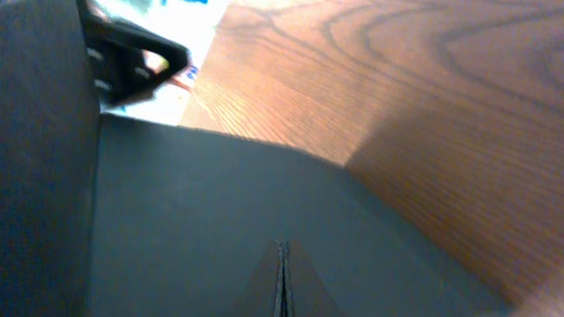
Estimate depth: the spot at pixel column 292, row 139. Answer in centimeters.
Approximately 44.3 centimeters.
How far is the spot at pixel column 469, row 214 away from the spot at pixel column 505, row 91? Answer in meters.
Approximately 0.109 meters.
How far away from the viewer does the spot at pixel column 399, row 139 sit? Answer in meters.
Approximately 0.304 meters.
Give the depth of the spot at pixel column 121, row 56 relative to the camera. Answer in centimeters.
Approximately 20.3 centimeters.
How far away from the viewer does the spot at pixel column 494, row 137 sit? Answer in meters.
Approximately 0.238 meters.
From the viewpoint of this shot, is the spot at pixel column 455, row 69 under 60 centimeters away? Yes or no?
Yes.
